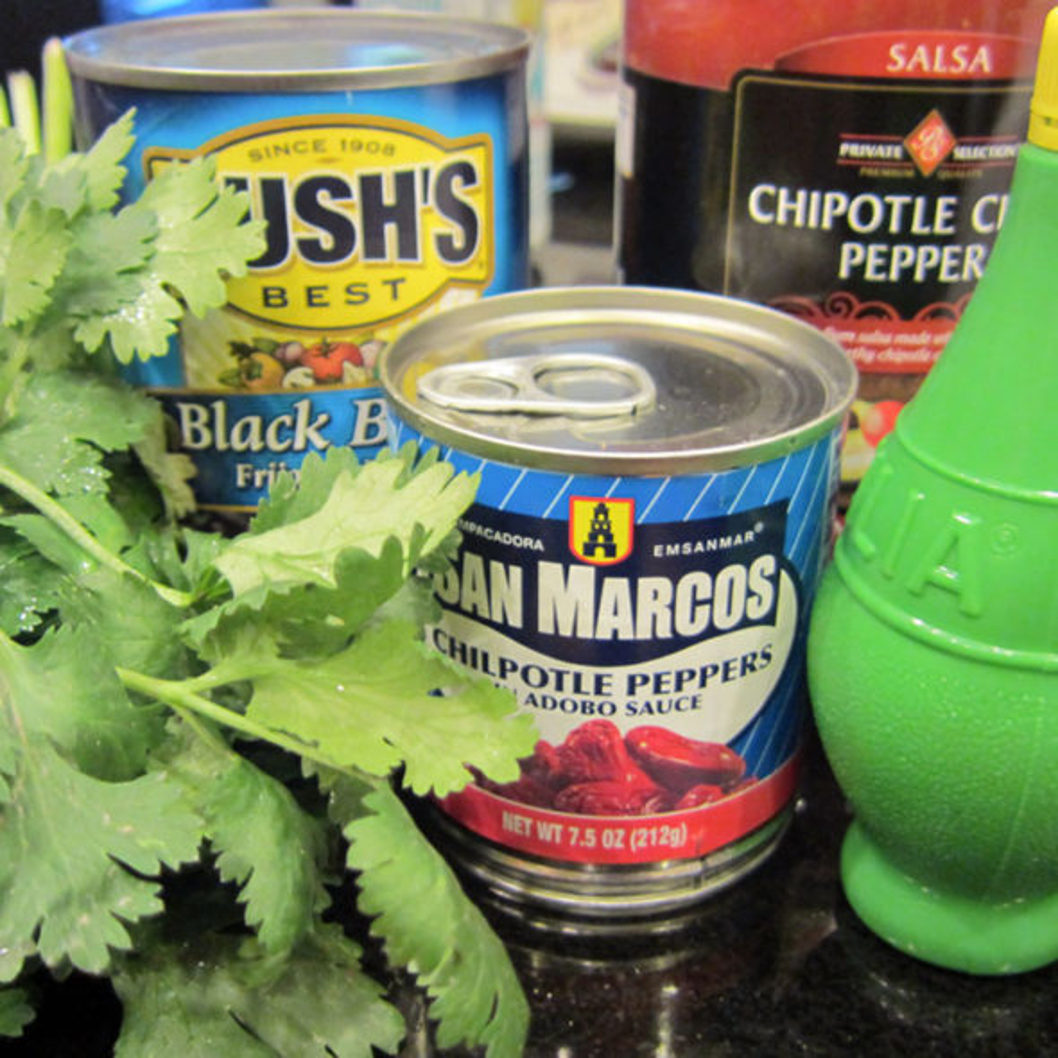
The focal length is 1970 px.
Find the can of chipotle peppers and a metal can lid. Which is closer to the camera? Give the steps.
Can of chipotle peppers: pixel (628, 578), depth ≈ 26.0 cm
Metal can lid: pixel (598, 384), depth ≈ 29.1 cm
Comparison: 26.0 < 29.1
Answer: can of chipotle peppers
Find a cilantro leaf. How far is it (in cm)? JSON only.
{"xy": [397, 711], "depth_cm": 24.6}
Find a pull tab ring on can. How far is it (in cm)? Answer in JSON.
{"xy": [542, 386], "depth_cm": 29.0}
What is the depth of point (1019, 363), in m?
0.245
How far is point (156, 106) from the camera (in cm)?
28.9
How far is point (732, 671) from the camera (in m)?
0.271
